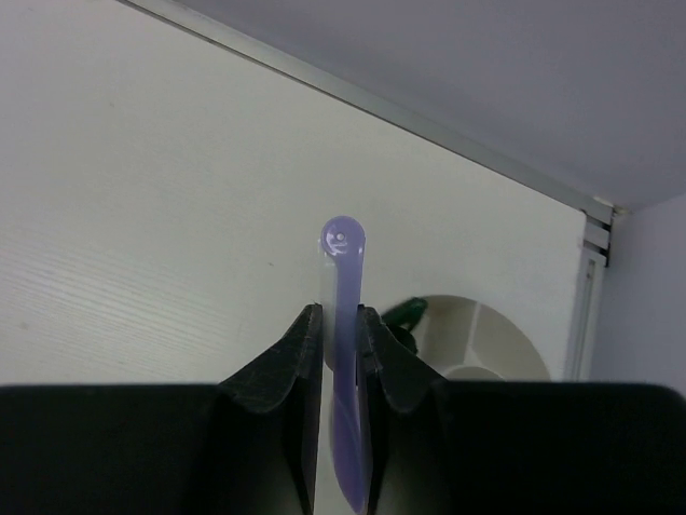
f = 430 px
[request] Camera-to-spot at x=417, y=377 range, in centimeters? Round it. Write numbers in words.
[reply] Eight centimetres.
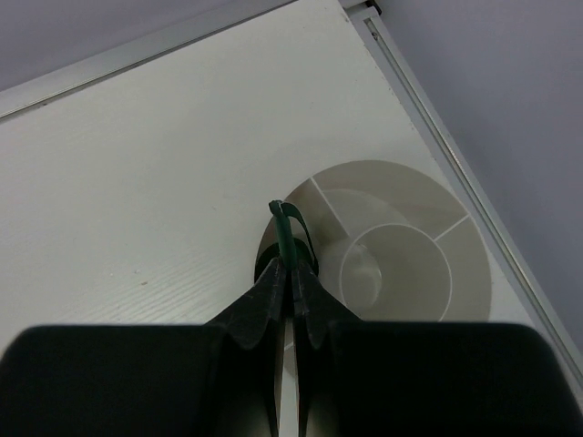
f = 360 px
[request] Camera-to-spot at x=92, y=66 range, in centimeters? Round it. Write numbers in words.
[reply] Thirty centimetres.
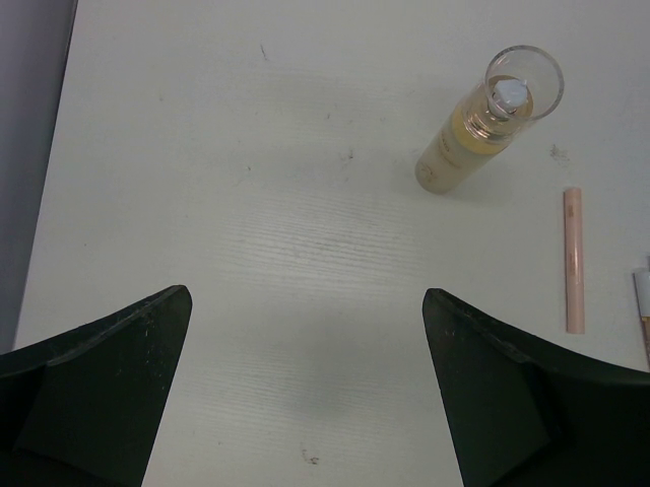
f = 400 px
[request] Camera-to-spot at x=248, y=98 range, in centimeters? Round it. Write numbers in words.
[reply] Thirty-eight centimetres.
